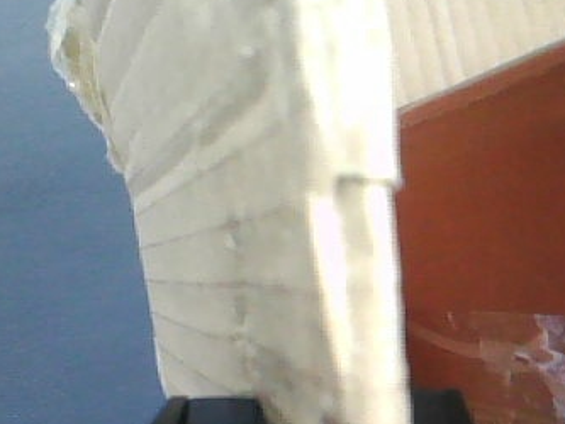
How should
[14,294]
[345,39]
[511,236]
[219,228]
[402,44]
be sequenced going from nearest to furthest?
[345,39] → [219,228] → [511,236] → [402,44] → [14,294]

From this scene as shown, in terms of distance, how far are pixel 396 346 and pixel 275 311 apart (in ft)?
0.066

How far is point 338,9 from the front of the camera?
7.9 cm

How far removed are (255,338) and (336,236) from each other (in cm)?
3.1

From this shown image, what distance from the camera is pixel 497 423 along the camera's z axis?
0.200 meters

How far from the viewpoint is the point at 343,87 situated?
0.260 feet

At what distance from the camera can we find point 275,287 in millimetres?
96

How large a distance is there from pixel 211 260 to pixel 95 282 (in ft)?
1.442

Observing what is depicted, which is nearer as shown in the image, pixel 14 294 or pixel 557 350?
pixel 557 350

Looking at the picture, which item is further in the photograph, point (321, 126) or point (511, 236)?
point (511, 236)

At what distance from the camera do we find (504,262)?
0.555ft

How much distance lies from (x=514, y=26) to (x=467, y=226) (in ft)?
0.461

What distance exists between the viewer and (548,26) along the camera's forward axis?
298mm

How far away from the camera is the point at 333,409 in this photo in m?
0.082

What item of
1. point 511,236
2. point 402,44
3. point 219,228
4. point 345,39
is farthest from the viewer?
point 402,44

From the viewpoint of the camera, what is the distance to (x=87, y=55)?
0.245m

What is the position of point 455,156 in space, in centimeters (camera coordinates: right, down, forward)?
(3.5, -1.1, 16.9)

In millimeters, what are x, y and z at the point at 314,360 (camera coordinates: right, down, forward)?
(3, 15, 86)

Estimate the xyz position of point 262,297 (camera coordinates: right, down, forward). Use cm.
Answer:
(-0.2, 1.0, 10.2)

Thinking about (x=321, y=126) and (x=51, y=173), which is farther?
(x=51, y=173)

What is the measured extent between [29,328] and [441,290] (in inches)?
15.76

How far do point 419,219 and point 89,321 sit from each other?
1.269ft

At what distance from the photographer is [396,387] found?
8.0 cm
